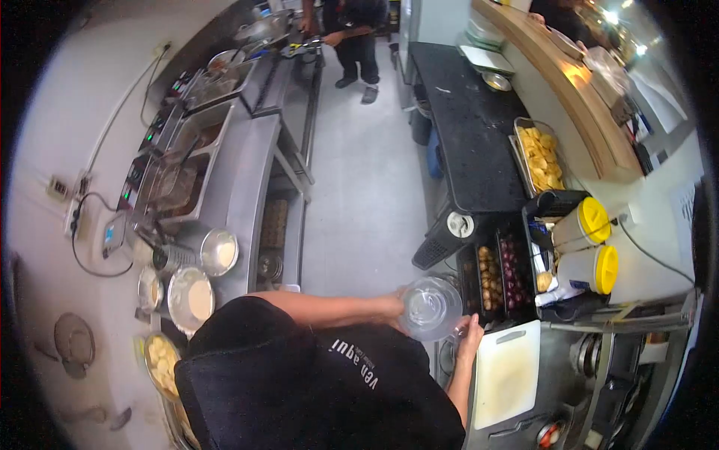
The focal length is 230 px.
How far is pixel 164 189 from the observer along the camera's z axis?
2.146 ft

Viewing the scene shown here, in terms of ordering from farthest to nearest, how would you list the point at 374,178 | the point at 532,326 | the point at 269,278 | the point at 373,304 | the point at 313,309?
the point at 374,178 → the point at 269,278 → the point at 532,326 → the point at 373,304 → the point at 313,309

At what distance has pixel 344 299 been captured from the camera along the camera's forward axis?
0.424 m

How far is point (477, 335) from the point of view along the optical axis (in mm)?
392

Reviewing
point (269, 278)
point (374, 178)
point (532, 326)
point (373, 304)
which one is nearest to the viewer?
point (373, 304)

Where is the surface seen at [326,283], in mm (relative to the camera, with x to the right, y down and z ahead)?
(-201, 303, 1423)

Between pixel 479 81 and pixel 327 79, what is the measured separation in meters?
1.592

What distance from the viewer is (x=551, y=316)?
0.544m

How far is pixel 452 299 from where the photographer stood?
0.527 m

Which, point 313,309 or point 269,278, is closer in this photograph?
point 313,309

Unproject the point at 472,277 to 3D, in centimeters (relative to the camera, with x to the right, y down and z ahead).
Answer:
(70.4, 25.8, 128.4)

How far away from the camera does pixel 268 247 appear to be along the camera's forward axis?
4.290 feet

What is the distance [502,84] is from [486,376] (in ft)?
4.512

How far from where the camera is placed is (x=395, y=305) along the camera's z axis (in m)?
0.444

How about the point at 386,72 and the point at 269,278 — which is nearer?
the point at 269,278

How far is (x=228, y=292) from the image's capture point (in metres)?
0.647

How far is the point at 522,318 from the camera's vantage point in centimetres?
76.5

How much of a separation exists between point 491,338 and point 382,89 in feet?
6.850

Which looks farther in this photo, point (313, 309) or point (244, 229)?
point (244, 229)

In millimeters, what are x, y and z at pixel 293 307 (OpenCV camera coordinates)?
(-110, 122, 367)

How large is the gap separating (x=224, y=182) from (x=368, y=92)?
1.665 metres

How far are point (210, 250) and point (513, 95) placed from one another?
1.671 m

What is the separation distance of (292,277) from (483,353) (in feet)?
3.613
